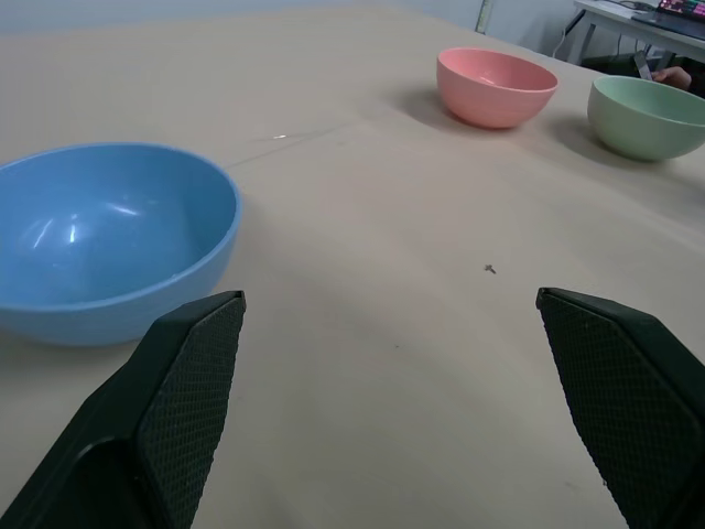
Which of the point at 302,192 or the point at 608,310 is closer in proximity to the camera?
the point at 608,310

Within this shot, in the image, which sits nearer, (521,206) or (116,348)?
(116,348)

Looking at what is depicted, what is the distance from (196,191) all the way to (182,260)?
3.9 cm

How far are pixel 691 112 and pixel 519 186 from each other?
224mm

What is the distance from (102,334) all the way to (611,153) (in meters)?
0.479

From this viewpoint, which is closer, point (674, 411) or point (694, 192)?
point (674, 411)

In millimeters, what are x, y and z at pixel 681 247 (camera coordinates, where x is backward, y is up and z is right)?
(-327, 14, 251)

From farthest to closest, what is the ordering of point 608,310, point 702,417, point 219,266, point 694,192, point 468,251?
point 694,192 > point 468,251 > point 219,266 > point 608,310 > point 702,417

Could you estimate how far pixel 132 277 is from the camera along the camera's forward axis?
22.8cm

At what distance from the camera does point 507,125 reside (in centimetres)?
44.0

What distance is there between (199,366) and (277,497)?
0.104 meters

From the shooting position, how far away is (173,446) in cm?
6.3

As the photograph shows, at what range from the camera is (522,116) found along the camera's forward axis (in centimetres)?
43.0

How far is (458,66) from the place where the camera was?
493 mm

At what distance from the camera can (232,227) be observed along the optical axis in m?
0.195

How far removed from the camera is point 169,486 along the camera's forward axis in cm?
6.2

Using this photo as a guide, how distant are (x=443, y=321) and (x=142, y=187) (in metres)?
0.189

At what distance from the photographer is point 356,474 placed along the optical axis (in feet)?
0.552

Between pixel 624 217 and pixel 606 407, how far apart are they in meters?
0.333

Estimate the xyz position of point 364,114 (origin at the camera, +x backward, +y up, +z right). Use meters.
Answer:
(-0.442, 0.155, 0.012)

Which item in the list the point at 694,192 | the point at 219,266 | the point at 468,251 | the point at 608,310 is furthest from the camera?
the point at 694,192

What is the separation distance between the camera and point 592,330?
0.264ft

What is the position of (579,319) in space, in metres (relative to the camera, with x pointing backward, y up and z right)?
(-0.085, -0.010, 0.045)
